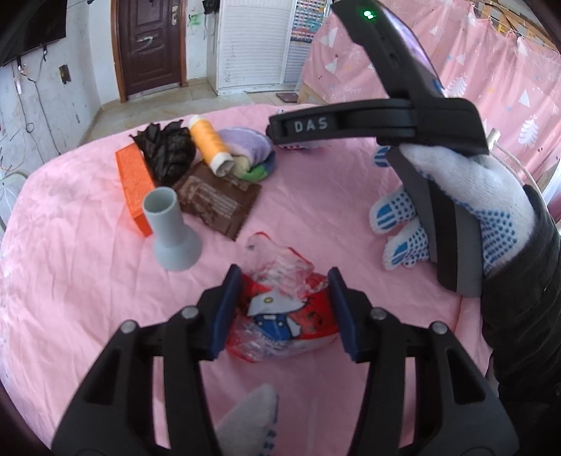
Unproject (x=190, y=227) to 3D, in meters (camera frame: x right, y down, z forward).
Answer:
(-0.060, 0.004, 0.130)

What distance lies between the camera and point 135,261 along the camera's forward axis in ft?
0.38

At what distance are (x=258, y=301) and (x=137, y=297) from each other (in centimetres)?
7.9

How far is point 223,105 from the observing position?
184.8 centimetres

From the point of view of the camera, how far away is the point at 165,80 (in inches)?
77.15

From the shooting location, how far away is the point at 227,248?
0.447 ft

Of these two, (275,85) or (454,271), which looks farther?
(275,85)

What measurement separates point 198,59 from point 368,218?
290.0 cm

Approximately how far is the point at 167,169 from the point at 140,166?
0.082 ft

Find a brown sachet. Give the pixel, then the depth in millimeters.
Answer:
(217, 200), 143 millimeters

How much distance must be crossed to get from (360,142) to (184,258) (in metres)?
0.23

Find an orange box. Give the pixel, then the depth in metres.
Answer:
(135, 186), 0.125 metres

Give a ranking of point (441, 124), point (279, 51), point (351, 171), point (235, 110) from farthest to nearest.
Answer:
point (279, 51)
point (235, 110)
point (351, 171)
point (441, 124)

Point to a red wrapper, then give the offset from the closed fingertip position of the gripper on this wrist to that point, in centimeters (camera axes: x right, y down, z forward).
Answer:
[281, 316], offset (-0.1, 0.4, -4.7)

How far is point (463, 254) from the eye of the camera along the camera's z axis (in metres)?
0.10

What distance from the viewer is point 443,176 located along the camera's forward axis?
7.9cm

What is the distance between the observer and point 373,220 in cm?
13.8

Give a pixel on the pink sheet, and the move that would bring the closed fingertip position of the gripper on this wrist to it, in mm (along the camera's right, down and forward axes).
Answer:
[316, 196], offset (27, -55, 43)

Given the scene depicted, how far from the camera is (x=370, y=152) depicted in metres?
0.23

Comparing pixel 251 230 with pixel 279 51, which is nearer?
pixel 251 230

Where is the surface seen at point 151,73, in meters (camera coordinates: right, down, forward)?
(-1.597, -1.793, 1.791)

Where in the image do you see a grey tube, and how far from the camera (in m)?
(172, 232), 0.105 m

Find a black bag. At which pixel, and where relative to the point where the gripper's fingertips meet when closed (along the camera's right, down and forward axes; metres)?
(165, 154), offset (-0.087, -0.084, 0.008)
